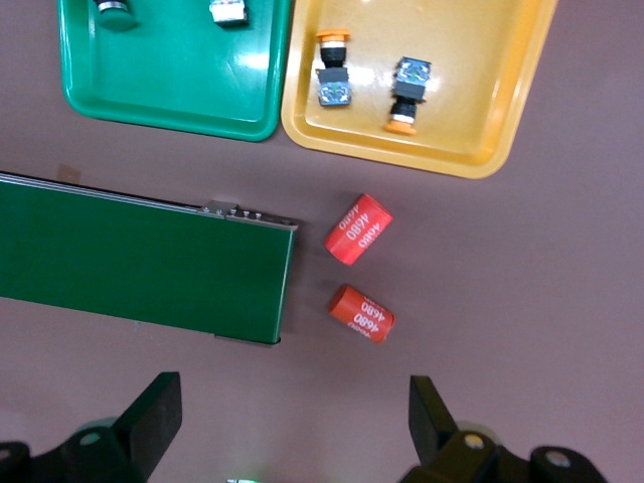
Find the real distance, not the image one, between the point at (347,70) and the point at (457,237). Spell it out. two hundred forty-seven millimetres
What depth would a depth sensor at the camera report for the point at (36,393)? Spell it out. six hundred ten millimetres
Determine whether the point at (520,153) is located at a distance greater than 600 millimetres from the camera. no
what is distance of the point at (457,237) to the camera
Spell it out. five hundred five millimetres
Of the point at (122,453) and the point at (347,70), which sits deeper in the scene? the point at (347,70)
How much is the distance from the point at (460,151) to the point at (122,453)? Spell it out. four hundred sixty millimetres
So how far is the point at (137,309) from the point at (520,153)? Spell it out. five hundred six millimetres
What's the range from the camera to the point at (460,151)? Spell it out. four hundred seventy-two millimetres
